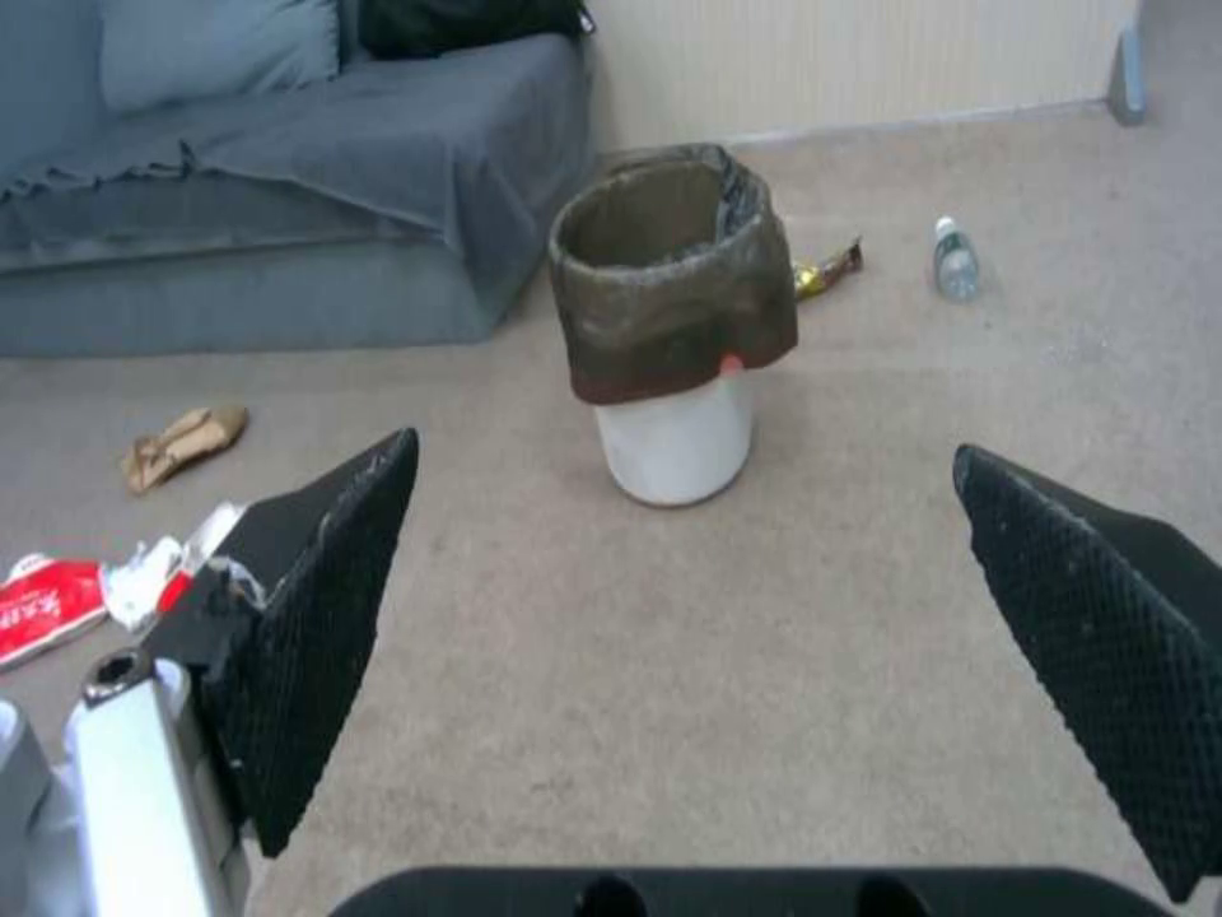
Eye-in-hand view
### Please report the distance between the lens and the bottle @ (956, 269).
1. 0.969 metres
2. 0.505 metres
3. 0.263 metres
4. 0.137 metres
1

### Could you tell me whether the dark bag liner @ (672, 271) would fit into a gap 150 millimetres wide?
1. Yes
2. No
2

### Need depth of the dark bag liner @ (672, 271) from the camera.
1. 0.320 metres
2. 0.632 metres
2

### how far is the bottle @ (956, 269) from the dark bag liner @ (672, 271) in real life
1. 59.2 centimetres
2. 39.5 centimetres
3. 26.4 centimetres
1

